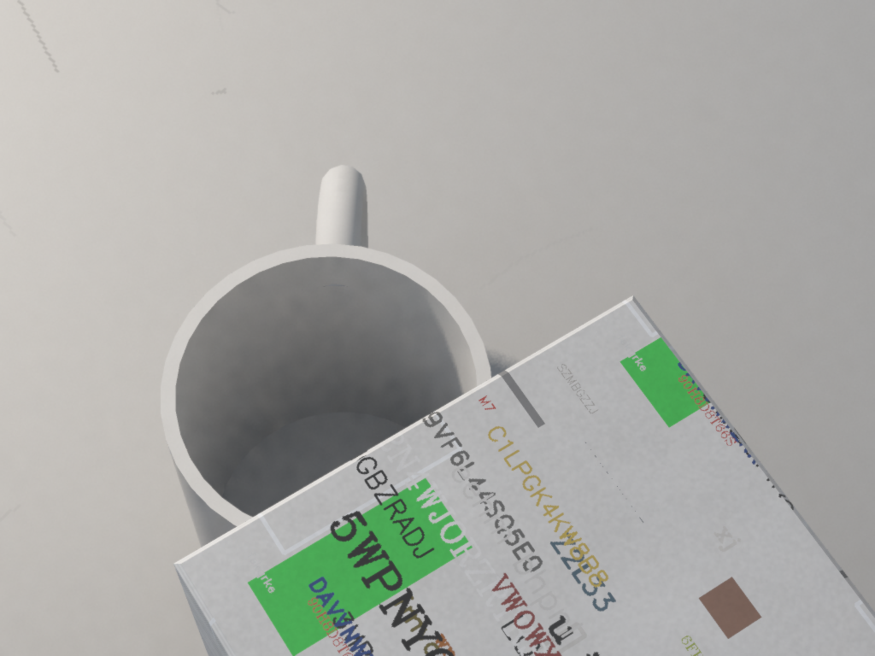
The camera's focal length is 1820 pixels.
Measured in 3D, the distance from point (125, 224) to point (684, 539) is 27.6 centimetres.
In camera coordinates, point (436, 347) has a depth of 39.5 centimetres.
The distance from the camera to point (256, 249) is 47.7 centimetres.
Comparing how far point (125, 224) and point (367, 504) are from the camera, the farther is point (125, 224).
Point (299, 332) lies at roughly 40.8 centimetres from the camera.
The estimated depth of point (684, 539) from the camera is 23.4 centimetres.
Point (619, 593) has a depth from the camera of 23.1 centimetres.
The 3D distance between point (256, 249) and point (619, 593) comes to 26.2 centimetres.
